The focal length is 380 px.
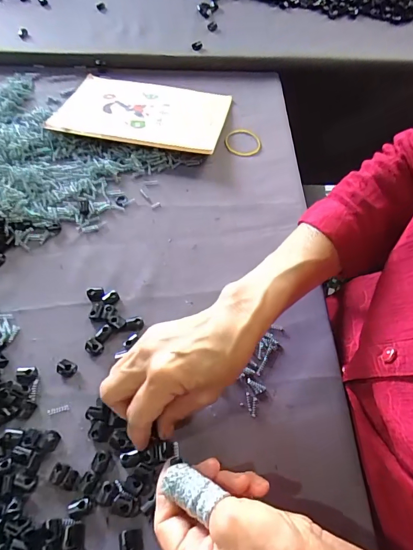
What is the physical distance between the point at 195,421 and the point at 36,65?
56.7cm

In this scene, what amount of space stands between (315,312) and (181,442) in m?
0.168

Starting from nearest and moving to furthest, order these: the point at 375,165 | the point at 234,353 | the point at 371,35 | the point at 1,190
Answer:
the point at 234,353, the point at 375,165, the point at 1,190, the point at 371,35

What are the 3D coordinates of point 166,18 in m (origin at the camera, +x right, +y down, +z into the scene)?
(-0.065, -0.435, 0.670)

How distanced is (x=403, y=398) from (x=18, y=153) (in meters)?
0.478

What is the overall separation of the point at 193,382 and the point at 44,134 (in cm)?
39.2

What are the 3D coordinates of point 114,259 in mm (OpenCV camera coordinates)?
(-92, -16, 401)

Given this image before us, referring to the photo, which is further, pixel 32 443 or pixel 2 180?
pixel 2 180

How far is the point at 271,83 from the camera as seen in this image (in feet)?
1.915

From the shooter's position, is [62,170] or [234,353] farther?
[62,170]

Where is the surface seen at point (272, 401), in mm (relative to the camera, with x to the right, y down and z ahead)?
(57, 108, 316)

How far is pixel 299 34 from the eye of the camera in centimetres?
63.7

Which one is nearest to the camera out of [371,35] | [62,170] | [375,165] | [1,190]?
[375,165]

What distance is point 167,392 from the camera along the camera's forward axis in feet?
0.846

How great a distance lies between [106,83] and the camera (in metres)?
0.571

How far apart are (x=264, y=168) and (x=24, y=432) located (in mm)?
377

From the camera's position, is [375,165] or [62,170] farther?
[62,170]

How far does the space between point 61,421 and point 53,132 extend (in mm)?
351

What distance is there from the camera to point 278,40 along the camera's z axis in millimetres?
632

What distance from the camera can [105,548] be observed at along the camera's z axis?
0.878 feet

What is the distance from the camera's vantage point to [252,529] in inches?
8.18

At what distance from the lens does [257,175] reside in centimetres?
47.0

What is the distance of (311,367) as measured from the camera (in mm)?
329
